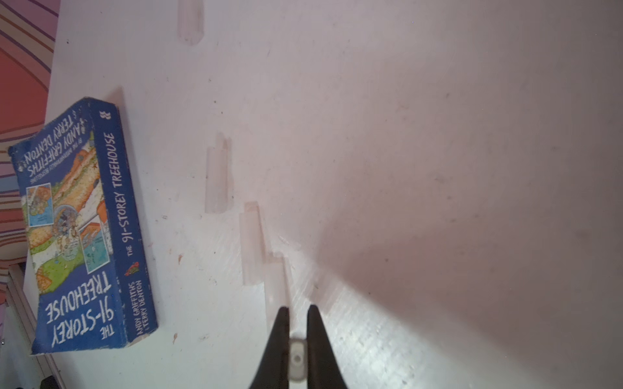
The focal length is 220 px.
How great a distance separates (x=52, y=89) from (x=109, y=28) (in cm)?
14.6

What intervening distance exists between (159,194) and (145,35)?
12.8 cm

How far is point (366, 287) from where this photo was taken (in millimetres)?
111

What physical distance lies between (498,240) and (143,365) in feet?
0.96

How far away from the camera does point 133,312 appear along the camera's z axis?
180 mm

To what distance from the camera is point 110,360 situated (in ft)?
0.77

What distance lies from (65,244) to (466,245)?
1.027 feet

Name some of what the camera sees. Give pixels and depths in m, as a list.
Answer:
- cap [297, 357]: 0.067 m

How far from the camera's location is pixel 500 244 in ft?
0.29

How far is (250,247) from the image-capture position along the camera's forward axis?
14.4cm

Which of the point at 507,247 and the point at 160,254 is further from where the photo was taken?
the point at 160,254

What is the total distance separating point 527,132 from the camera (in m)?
0.08

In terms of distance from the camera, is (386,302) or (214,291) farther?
(214,291)

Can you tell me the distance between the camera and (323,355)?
6.7 centimetres

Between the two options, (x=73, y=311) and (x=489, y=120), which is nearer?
(x=489, y=120)

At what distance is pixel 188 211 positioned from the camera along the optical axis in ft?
0.55

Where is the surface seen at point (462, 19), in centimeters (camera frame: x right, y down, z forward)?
(6.7, -6.7, 9.0)

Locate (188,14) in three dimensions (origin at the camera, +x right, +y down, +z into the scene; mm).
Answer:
(-83, -125, 162)
